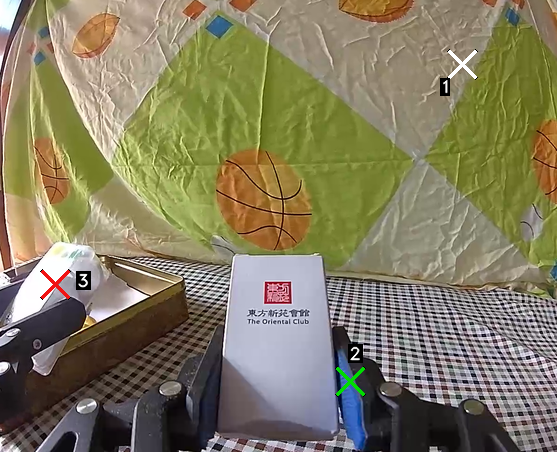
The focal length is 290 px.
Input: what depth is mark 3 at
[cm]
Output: 11.8cm from the camera.
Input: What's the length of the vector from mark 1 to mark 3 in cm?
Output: Just about 57.5cm.
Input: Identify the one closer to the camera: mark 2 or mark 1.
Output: Mark 2 is closer.
